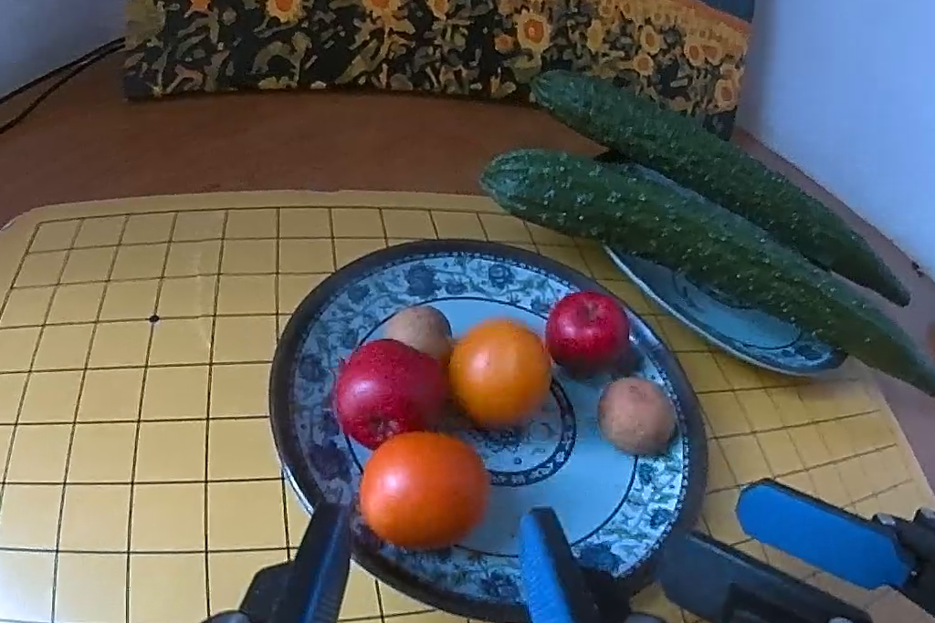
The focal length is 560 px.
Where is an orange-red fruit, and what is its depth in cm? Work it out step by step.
Pixel: (425, 485)
Endpoints: (360, 490), (488, 490)
Apparent size = 488 - 360 = 128 px
Physical size ~ 3.2 cm
Depth = focal length * physical size / apparent size = 560 * 3.2 / 128 = 14.0 cm
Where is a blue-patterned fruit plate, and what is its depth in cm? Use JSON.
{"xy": [755, 337], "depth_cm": 24.3}
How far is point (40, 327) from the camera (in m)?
0.176
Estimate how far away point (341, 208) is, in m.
0.246
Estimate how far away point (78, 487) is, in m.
0.144
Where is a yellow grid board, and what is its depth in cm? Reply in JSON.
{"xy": [96, 493], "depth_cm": 14.5}
